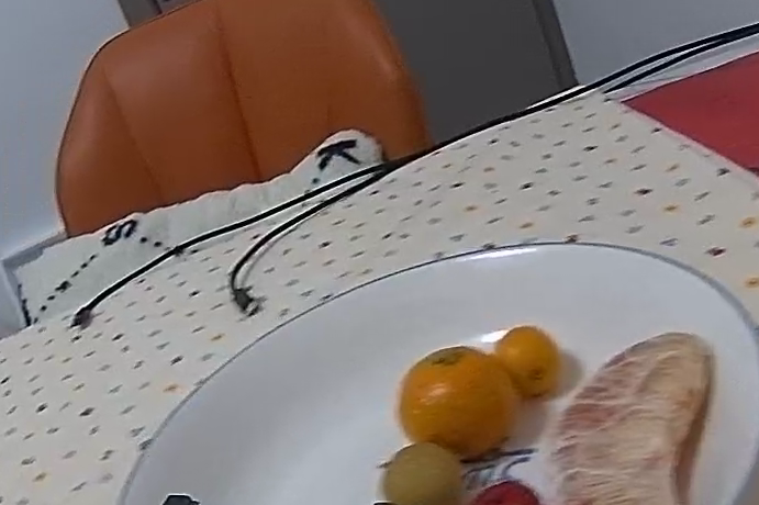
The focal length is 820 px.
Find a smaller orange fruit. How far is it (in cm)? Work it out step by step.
Location: (527, 357)
Edges: (512, 328), (553, 394)
Apparent size = √((553 - 512)² + (394 - 328)²) = 78 px
Actual size ≈ 2.7 cm
Distance = focal length · actual size / apparent size = 820 · 2.7 / 78 = 28.4 cm
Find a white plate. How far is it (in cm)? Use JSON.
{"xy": [640, 278], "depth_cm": 26.3}
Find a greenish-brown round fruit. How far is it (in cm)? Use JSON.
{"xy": [423, 475], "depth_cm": 23.8}
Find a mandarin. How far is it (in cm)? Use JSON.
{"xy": [456, 401], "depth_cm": 25.3}
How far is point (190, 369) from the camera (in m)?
0.424
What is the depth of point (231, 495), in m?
0.286
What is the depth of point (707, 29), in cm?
110.5
